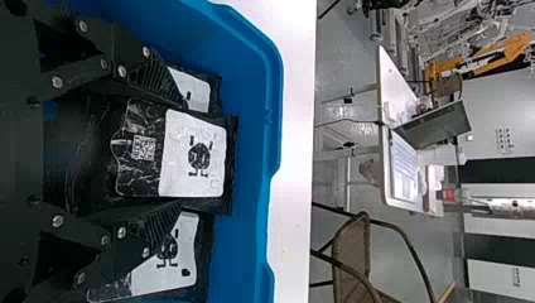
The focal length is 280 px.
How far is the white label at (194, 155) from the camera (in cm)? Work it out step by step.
Actual size ≈ 5.7 cm
Opposite edges: (190, 195), (198, 120)
Size in pixels = √((198 - 190)² + (195 - 120)²) = 75 px
Depth = focal length × actual size / size in pixels = 280 × 5.7 / 75 = 21.3 cm
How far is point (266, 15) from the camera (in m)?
0.383
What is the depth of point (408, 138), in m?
1.082
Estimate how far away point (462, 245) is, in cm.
774.1
